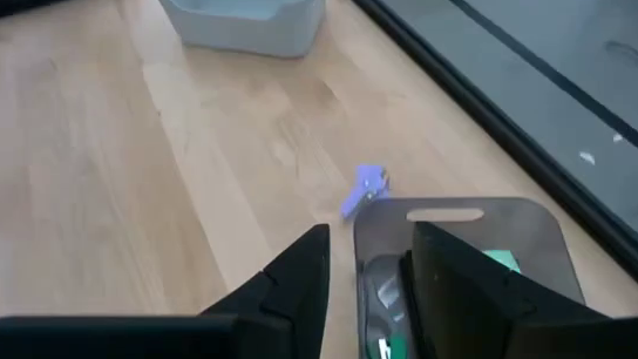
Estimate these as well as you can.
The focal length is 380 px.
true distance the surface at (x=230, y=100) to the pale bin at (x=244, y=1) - 19.4 cm
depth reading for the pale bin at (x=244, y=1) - 54.6 cm
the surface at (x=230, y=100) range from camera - 44.2 cm
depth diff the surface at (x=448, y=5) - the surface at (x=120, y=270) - 155.6 cm
